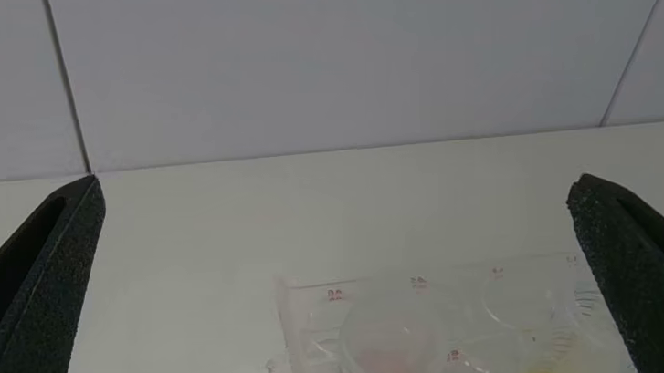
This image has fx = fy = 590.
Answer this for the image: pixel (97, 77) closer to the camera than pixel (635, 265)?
no
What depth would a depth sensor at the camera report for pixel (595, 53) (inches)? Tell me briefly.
Estimated at 17.5 inches.
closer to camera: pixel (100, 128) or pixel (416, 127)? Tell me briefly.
Pixel (100, 128) is closer to the camera.
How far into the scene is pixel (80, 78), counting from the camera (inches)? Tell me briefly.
Maybe 13.9 inches.
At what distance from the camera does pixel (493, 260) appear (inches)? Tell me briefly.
Maybe 14.6 inches.
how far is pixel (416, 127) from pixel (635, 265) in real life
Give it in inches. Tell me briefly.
It comes to 13.8 inches.
